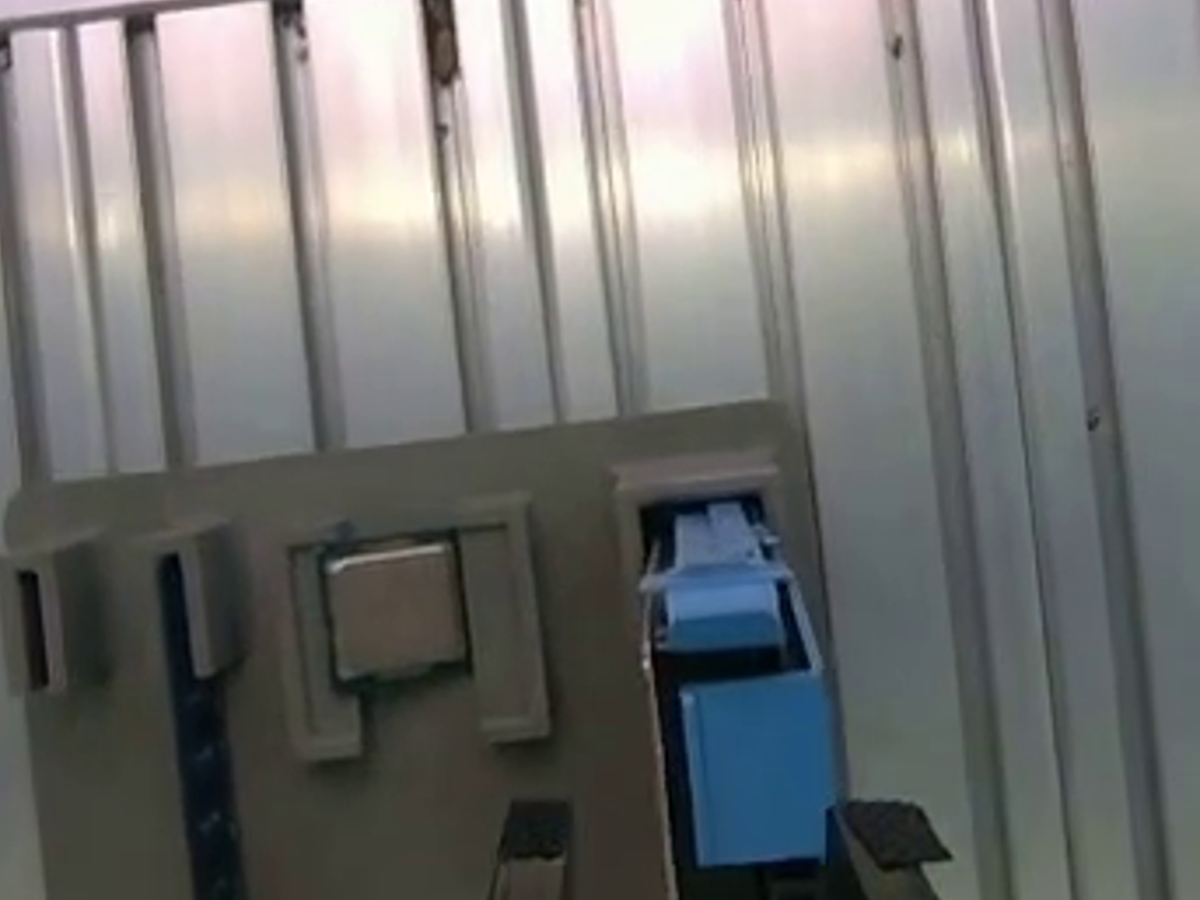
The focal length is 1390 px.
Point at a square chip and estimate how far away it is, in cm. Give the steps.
Position in the image: (390, 607)
Edges: (388, 542), (403, 678)
Apparent span = sqrt((403 - 388)**2 + (678 - 542)**2) = 137 px
Actual span ~ 3.4 cm
Depth = focal length * actual span / apparent span = 1390 * 3.4 / 137 = 34.5 cm
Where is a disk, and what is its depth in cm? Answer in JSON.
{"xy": [739, 688], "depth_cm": 20.0}
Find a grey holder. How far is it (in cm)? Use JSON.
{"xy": [96, 761], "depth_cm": 35.7}
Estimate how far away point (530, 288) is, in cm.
36.4
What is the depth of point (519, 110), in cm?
36.7
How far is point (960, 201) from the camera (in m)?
0.360
